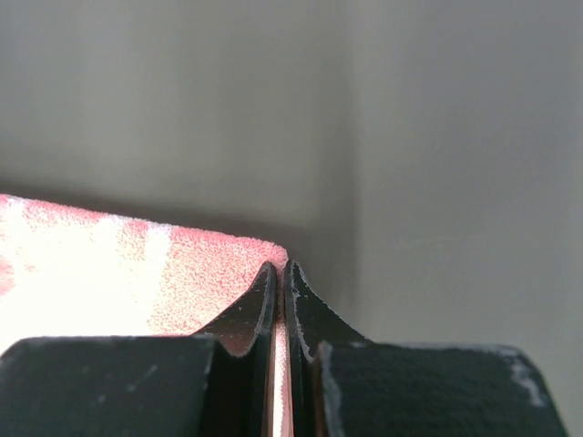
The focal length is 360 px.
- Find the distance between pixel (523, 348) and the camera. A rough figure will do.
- Roughly 6 in
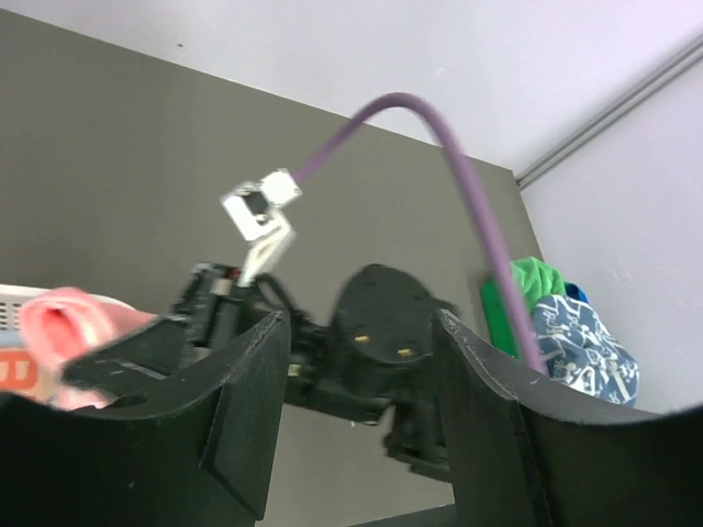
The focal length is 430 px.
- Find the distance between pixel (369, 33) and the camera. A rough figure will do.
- Roughly 28 in
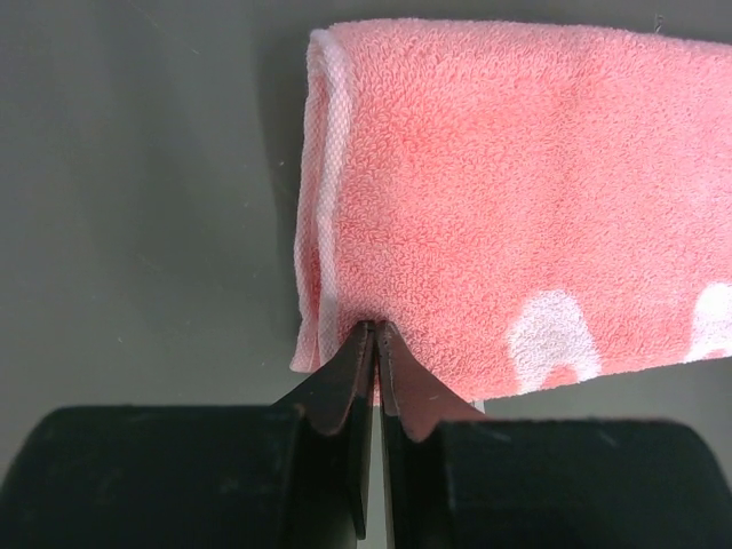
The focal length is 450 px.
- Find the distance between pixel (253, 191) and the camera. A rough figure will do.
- Roughly 5 in
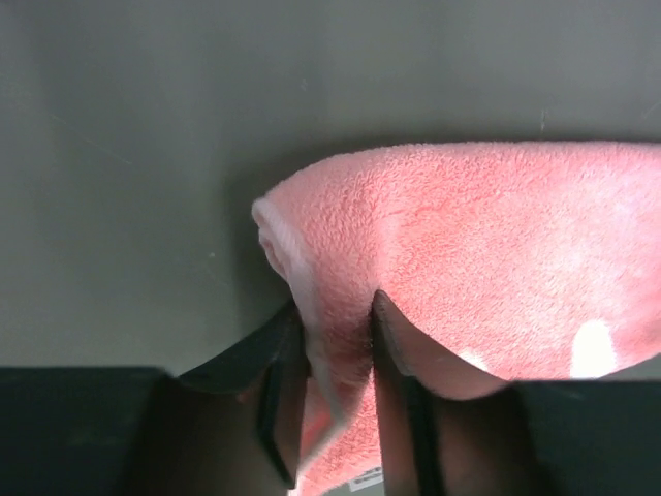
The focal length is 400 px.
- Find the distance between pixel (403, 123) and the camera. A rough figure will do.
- Roughly 6 in
